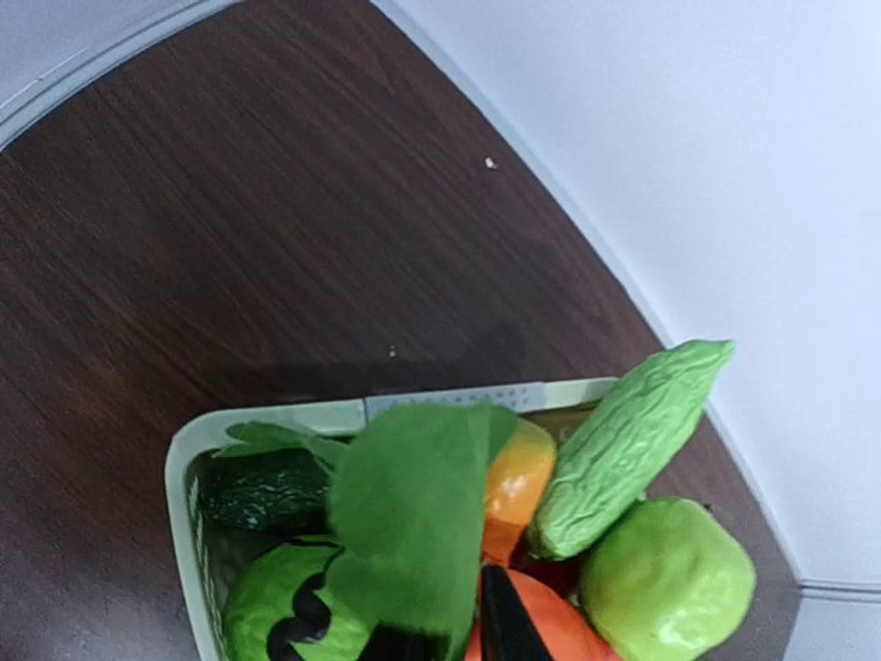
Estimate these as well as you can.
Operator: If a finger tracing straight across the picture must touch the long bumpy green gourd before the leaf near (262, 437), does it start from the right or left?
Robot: right
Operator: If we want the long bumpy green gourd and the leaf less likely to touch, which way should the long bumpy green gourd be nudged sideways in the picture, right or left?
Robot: right
